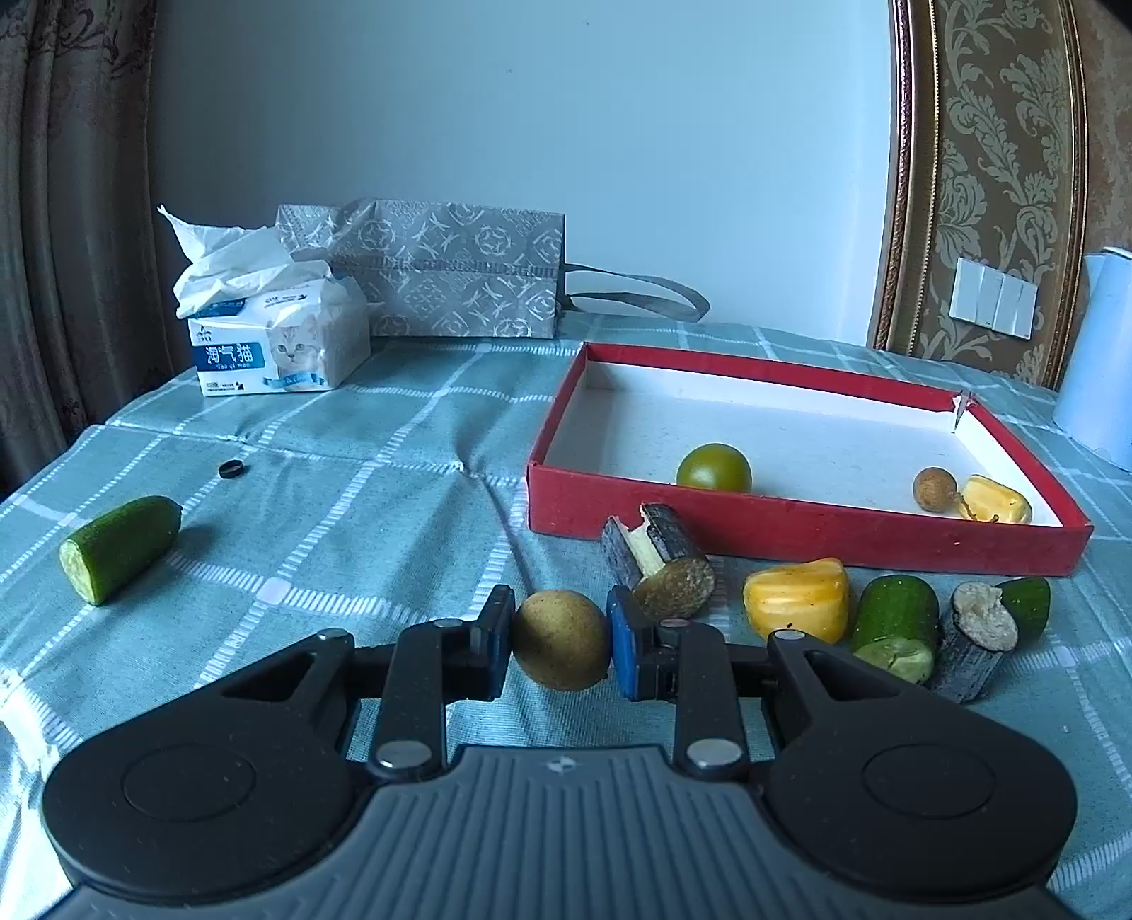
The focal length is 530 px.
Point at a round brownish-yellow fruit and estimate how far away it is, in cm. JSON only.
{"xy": [559, 639], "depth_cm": 12.1}
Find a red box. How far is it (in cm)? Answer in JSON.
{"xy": [799, 528], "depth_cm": 20.5}
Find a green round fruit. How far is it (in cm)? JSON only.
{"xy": [713, 468], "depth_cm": 22.4}
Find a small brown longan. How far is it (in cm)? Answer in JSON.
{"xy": [933, 487], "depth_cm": 24.1}
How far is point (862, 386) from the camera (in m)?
0.352
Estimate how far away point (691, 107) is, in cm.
58.9
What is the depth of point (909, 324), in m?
0.599
